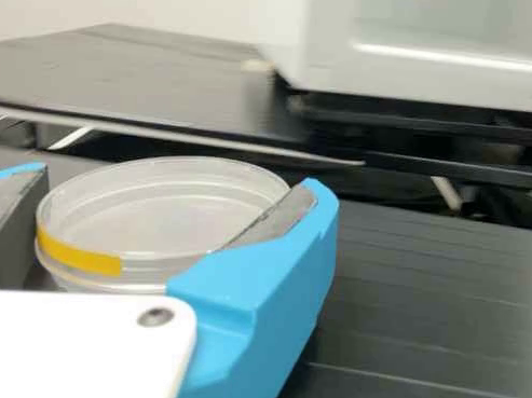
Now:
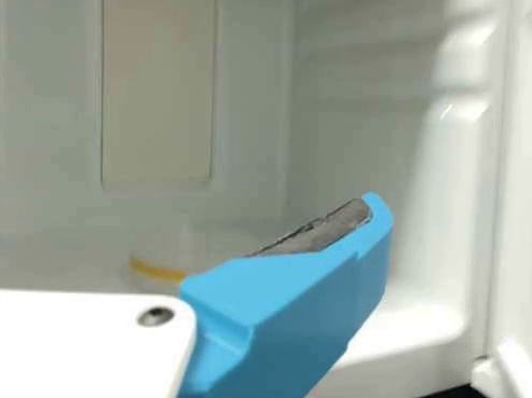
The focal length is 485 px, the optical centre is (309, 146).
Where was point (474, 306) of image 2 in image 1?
out of view
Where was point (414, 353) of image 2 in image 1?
out of view
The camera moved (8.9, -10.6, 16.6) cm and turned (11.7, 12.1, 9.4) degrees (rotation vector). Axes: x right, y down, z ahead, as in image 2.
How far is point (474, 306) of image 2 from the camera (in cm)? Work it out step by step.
Same point in image 1: out of view, so can't triangulate
Depth ≈ 27.3 cm
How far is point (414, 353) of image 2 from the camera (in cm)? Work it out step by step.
Same point in image 1: out of view, so can't triangulate
Depth ≈ 26.0 cm
